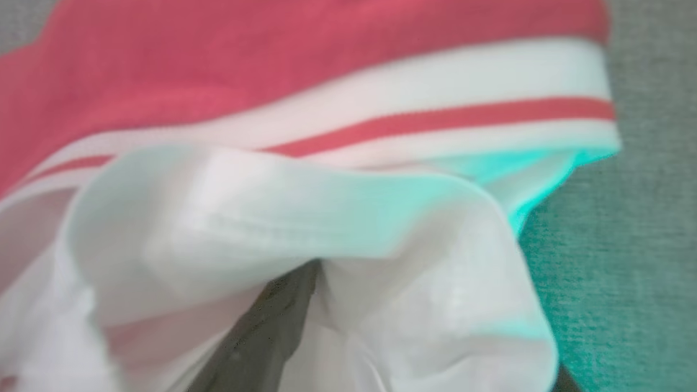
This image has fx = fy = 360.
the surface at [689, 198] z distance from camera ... 8.0cm
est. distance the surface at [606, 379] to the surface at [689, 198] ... 5.1cm
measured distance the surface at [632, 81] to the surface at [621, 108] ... 0.7cm
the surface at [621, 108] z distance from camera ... 8.6cm
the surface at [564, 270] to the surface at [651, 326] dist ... 2.6cm
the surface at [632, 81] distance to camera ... 8.5cm
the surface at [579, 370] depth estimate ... 8.6cm
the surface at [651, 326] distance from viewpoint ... 8.2cm
